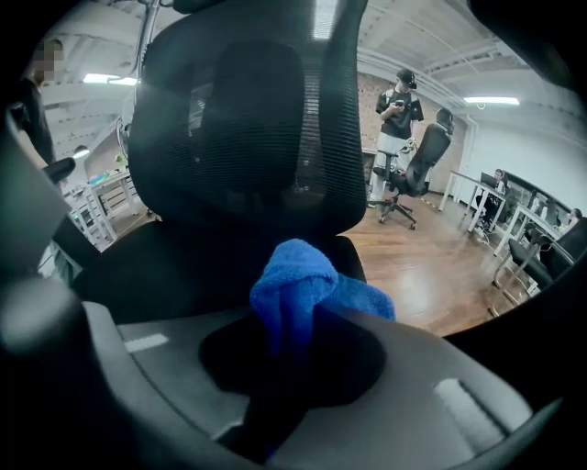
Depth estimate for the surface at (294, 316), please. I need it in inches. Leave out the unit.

2.9

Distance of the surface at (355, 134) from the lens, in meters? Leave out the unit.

0.127

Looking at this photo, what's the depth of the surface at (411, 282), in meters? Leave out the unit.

0.742

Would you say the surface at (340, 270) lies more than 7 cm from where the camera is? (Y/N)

Y

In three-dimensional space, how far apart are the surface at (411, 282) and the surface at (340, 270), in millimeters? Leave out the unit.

981

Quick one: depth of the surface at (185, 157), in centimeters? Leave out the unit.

16.8

